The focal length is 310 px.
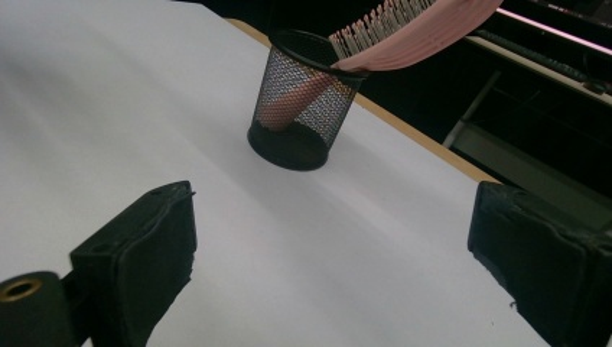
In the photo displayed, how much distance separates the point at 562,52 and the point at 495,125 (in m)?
0.381

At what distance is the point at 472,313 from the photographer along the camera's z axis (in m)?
0.221

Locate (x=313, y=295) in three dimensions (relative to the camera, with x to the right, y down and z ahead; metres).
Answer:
(0.005, 0.075, 0.192)

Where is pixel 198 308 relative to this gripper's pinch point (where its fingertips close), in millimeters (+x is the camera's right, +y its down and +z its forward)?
(-65, 65, 52)

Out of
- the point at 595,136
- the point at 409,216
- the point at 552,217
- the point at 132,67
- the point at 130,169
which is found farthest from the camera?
the point at 595,136

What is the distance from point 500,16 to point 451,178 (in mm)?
1284

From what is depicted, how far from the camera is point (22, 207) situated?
0.576 ft

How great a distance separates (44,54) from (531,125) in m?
1.745

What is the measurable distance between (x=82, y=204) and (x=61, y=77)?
0.163 meters

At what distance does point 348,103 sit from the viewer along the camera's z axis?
10.53 inches

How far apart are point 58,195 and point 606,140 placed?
184.5 centimetres

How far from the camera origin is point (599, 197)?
1.385m

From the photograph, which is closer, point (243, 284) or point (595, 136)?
point (243, 284)

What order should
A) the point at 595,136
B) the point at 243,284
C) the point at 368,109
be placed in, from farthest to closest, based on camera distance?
the point at 595,136
the point at 368,109
the point at 243,284

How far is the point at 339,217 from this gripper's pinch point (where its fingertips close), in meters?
0.148

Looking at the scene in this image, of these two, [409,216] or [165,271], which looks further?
[409,216]

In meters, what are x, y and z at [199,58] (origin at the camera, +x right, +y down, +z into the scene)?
(-0.138, -0.150, 0.410)

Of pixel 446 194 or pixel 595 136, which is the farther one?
pixel 595 136

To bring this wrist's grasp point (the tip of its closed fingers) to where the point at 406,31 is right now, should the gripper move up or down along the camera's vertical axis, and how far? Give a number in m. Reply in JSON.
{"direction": "up", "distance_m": 0.089}

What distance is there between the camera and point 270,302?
17.9 cm

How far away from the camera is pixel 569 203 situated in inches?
57.12

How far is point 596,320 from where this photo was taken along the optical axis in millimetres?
60

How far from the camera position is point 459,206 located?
1.096ft

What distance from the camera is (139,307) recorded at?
6.3 cm

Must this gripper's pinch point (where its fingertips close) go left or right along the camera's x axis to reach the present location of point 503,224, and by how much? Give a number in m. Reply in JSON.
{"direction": "right", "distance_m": 0.040}

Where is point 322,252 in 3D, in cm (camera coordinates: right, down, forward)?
(1.2, 5.6, 22.2)

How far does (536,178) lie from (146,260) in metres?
1.833
